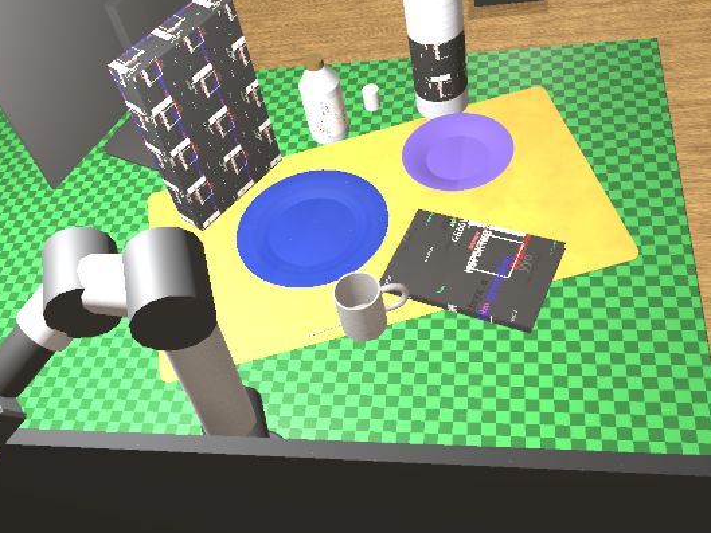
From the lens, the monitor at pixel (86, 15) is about 1.28 m away.
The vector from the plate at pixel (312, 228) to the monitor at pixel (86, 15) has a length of 0.49 m.
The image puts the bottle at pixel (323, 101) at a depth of 1.35 m.
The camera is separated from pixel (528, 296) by 1.15 m.
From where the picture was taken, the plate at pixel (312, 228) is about 1.30 m away.
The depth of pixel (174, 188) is 1.29 m.
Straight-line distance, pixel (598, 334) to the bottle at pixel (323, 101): 0.57 m.
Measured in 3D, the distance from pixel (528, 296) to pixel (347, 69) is 0.62 m.
